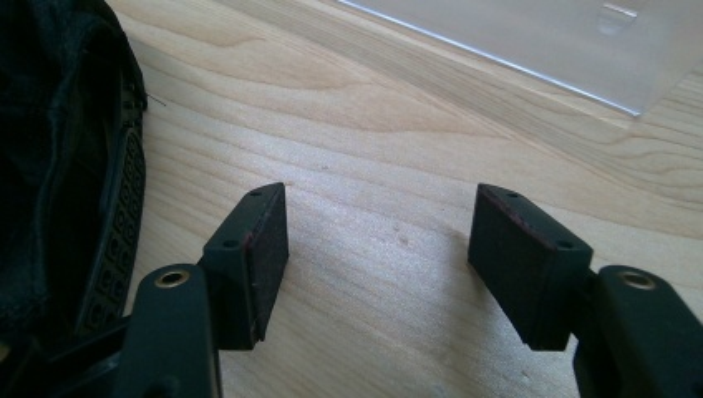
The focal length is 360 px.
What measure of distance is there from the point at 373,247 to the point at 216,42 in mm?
125

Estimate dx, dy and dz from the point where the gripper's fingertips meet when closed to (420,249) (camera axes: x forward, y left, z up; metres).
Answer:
(0.009, -0.015, -0.011)

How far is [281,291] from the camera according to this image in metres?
0.115

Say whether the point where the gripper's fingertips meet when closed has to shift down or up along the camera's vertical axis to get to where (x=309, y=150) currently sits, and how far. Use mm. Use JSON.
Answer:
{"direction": "up", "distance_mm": 25}

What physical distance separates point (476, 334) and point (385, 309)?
2.8cm

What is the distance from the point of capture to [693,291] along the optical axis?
0.378 feet

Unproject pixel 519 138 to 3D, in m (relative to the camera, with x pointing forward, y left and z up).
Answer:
(0.143, -0.067, 0.024)

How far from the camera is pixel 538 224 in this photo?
77 millimetres

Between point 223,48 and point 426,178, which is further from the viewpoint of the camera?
point 223,48

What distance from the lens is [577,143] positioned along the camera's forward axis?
0.468 feet

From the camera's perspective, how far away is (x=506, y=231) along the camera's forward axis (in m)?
0.084

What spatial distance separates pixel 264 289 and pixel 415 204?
69 mm

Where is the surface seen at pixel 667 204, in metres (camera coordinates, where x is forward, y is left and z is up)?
(0.130, -0.115, -0.002)

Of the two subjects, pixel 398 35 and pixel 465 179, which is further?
pixel 398 35

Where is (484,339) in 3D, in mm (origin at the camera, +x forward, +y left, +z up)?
(108, -40, -42)

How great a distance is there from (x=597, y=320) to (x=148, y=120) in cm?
16.2

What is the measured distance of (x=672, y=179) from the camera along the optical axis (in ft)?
0.441

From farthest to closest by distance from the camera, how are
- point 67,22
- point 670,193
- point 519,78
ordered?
point 519,78 > point 670,193 > point 67,22

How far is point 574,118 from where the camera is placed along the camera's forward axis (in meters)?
0.148

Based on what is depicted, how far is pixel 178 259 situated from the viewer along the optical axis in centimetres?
12.0

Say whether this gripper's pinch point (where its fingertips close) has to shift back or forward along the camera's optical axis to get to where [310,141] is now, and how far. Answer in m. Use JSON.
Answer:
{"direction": "forward", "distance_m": 0.030}

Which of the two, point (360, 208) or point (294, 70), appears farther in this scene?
point (294, 70)

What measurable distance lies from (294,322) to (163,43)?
144 mm

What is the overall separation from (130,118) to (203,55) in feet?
0.183

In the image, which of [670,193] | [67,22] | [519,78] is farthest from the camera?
[519,78]

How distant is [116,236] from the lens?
11.0 cm

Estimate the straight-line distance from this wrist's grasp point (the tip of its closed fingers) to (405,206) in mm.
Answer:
20
